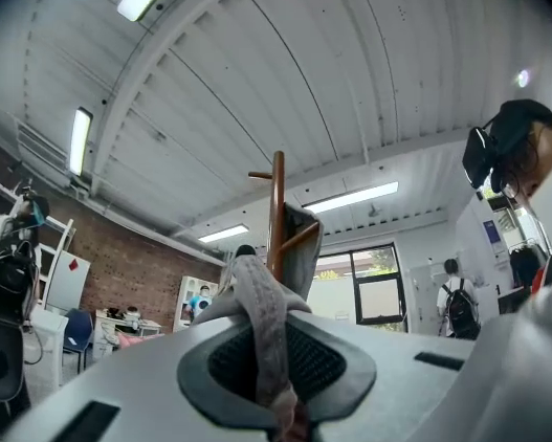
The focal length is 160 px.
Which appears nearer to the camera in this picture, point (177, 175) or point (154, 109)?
point (154, 109)

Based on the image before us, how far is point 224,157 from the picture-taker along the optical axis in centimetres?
178.0

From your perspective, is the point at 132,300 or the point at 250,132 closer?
the point at 250,132

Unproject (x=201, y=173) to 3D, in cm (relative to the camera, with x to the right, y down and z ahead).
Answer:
(-99.1, -65.4, 198.3)

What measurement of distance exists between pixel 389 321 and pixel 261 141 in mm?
3669

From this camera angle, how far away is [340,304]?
292.2cm

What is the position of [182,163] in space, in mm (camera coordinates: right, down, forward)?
(-1193, -758, 1829)

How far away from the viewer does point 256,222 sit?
10.195ft

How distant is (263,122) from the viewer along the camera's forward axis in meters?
1.412

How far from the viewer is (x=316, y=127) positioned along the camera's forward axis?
143.4cm

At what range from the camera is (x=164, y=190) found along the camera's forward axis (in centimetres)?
223.6

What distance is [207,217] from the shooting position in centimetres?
268.4

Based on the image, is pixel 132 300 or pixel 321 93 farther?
pixel 132 300

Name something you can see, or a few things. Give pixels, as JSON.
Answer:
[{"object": "cap", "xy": [522, 123]}]

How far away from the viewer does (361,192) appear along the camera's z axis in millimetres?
1660

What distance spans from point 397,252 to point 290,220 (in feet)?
11.110

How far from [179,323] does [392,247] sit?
194.80 inches

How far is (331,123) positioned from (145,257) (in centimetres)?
396.8
